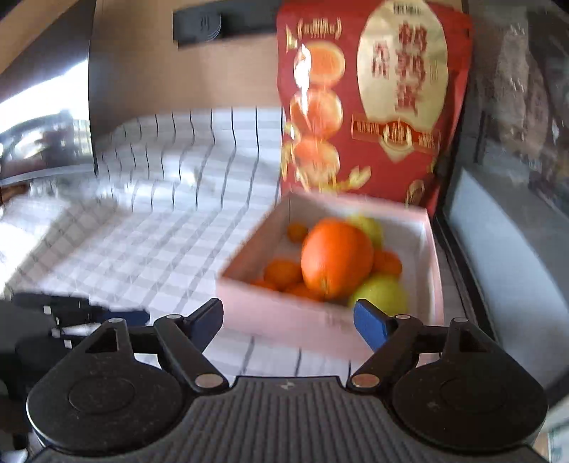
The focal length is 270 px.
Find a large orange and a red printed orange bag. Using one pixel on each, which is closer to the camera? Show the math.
Large orange: at (336, 258), depth ≈ 22.2 cm
Red printed orange bag: at (373, 106), depth ≈ 29.1 cm
Compare the depths: 22.2 < 29.1
Closer: large orange
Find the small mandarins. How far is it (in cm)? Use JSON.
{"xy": [282, 272], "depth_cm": 27.1}
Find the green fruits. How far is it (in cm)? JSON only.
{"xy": [383, 293], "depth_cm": 21.7}
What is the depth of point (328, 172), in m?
0.358
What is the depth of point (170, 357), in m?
0.063
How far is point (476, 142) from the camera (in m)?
0.312
